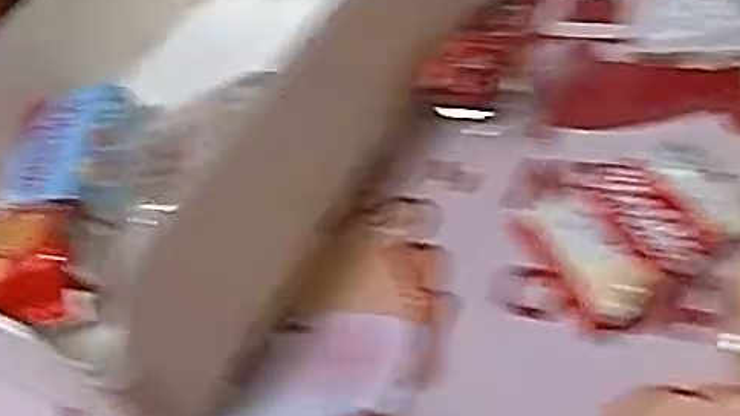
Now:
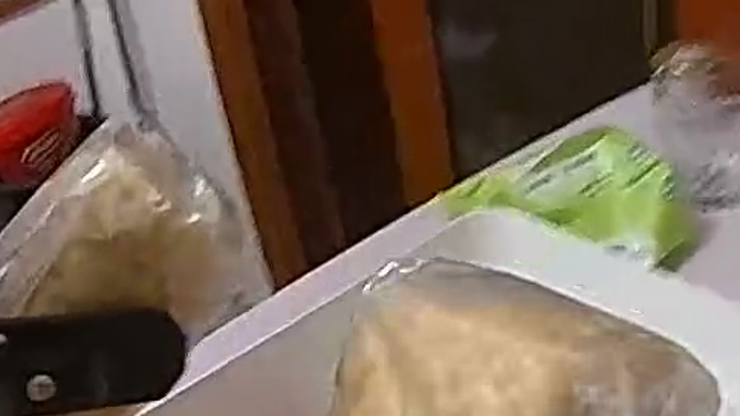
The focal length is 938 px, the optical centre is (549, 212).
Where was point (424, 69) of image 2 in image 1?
out of view
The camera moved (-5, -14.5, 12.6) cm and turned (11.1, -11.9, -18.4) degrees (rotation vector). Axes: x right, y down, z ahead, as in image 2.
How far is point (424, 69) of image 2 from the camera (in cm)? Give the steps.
In image 1: out of view, so can't triangulate
Depth by eye ≈ 109.7 cm
